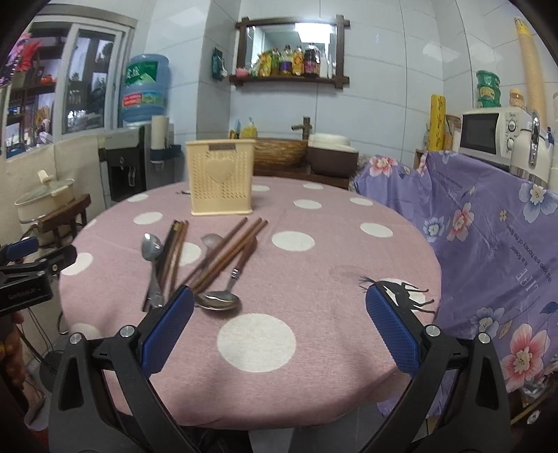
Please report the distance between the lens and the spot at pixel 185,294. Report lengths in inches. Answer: 3.9
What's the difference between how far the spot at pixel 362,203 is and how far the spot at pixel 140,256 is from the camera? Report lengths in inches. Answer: 11.6
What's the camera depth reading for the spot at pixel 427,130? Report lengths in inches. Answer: 41.3
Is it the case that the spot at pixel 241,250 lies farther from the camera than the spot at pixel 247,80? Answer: no
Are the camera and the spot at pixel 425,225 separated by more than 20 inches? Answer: yes
